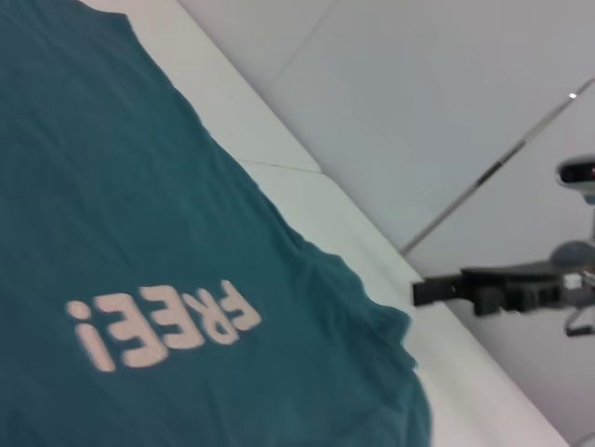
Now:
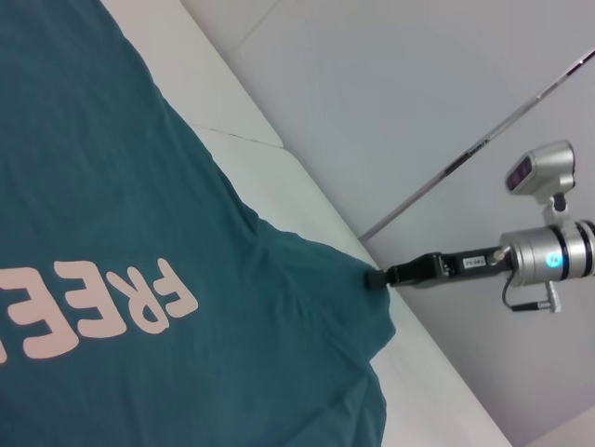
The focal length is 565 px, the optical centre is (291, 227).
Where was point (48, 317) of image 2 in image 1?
[141, 333]
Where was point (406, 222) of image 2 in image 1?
[445, 232]
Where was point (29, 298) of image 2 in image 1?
[124, 318]
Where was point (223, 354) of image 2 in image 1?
[285, 361]
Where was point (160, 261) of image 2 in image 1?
[224, 282]
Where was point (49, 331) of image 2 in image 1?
[143, 345]
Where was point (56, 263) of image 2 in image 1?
[141, 288]
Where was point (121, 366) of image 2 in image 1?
[202, 372]
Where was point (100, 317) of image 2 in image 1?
[182, 331]
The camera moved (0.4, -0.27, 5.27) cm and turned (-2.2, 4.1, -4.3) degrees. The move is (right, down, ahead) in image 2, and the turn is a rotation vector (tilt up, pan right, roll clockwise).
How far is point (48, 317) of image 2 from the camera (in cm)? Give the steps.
In image 1: (141, 333)
Lens distortion: small
Corrected for the turn = (141, 333) rotated by (2.2, -4.1, 4.3) degrees = (91, 300)
Disparity in x = 91 - 48 = 43 px
Pixels from centre = 91 - 291 = -200 px
Depth = (focal length * move right - pixels from centre * move ahead) / disparity = (565 * 0.4 - (-200) * 5.27) / 43 = (226 - (-1054)) / 43 = 1280 / 43 = 29.8 cm
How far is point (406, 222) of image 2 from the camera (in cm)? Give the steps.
In image 1: (445, 232)
Lens distortion: small
Corrected for the turn = (445, 232) rotated by (2.2, -4.1, 4.3) degrees = (402, 220)
Disparity in x = 402 - 406 = -4 px, too small to triangulate
Estimated depth ≈ 82.4 cm
